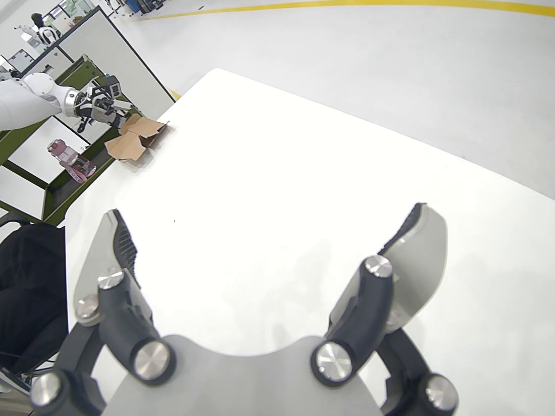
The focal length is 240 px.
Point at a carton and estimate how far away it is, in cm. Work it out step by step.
Pixel: (134, 140)
Edges: (115, 157), (151, 119)
Apparent size = sqrt((151 - 115)^2 + (157 - 119)^2) = 52 px
Real size ≈ 13.4 cm
Depth = focal length * real size / apparent size = 240 * 13.4 / 52 = 61.8 cm
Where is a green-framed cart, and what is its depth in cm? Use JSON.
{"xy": [66, 175], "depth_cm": 100.7}
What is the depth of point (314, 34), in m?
1.80
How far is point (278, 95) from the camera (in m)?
0.49
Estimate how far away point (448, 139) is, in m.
0.94
